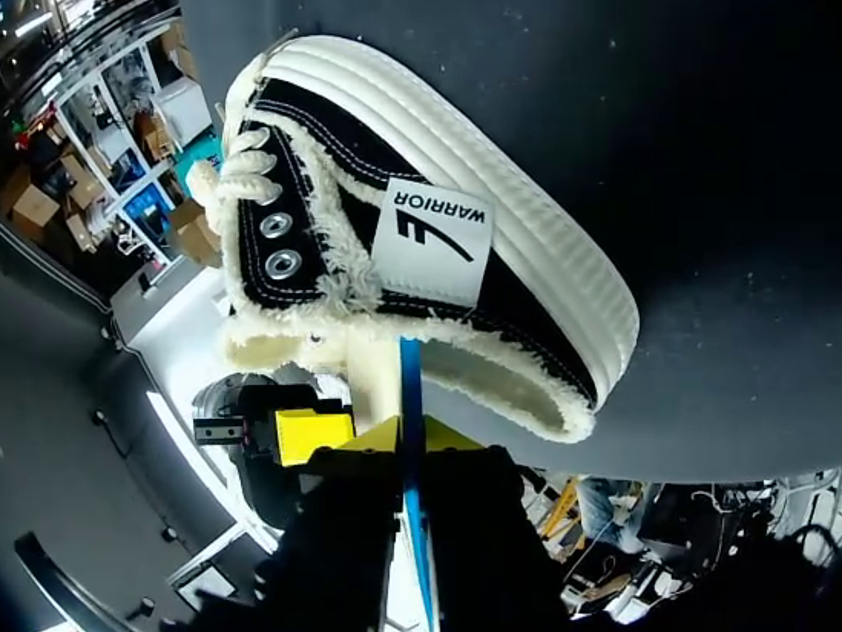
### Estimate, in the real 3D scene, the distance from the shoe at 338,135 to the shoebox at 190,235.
78.4 inches

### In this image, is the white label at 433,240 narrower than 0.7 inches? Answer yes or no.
no

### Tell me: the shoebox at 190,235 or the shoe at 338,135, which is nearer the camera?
the shoe

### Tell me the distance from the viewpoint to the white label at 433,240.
3.6 inches

